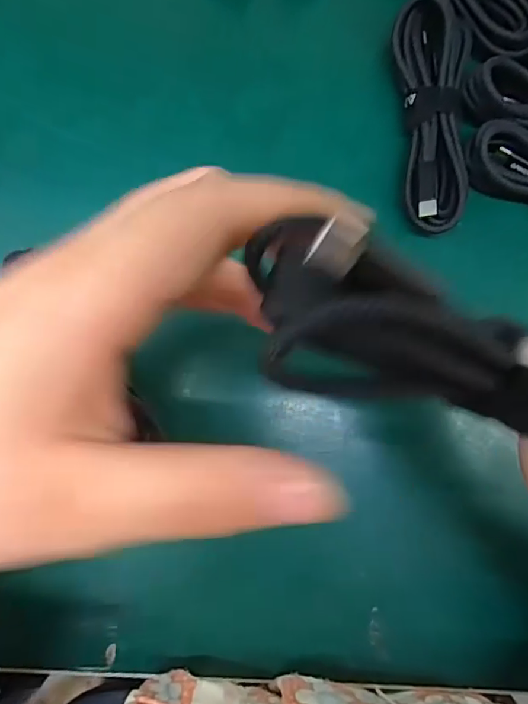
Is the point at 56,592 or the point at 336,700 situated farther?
the point at 56,592

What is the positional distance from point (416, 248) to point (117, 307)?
0.644ft

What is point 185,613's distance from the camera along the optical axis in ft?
0.744

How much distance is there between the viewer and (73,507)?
0.287 ft

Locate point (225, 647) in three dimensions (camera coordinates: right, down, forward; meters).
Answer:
(-0.019, 0.143, 0.223)

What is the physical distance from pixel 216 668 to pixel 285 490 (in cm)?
17.9

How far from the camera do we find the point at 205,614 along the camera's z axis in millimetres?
228

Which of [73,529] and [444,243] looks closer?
[73,529]

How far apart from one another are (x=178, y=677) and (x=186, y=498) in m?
0.160

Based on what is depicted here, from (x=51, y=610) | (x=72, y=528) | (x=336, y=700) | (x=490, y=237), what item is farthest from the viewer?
(x=490, y=237)

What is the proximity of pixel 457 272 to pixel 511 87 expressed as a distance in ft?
0.303

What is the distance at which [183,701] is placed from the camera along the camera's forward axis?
187 millimetres

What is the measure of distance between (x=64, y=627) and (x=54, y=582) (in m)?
0.022

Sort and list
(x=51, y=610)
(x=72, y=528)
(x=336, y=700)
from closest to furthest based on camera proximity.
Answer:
1. (x=72, y=528)
2. (x=336, y=700)
3. (x=51, y=610)

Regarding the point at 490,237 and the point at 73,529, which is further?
the point at 490,237

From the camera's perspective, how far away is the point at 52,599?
0.740ft

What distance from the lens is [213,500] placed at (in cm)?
9.0

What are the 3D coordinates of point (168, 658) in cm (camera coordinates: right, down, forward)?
(-4.6, 14.5, 21.7)

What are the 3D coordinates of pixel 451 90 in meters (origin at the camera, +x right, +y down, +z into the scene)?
(0.092, -0.129, 0.231)

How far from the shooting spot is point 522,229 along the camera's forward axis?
254 mm

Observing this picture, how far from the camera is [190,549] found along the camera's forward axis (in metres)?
0.237

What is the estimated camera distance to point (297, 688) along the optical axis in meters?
0.196

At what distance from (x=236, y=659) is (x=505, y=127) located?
0.288 metres
